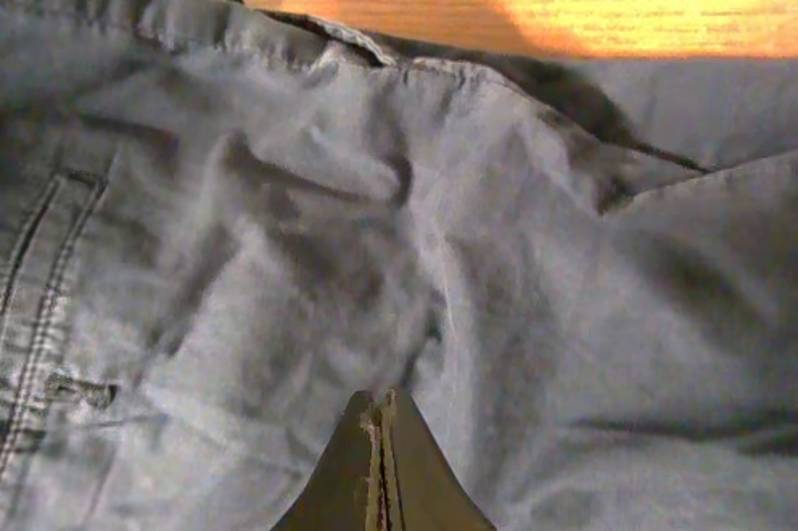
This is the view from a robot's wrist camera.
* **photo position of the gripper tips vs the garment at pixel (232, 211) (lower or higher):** lower
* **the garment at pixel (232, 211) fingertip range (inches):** 6
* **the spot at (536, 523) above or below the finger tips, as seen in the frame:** below
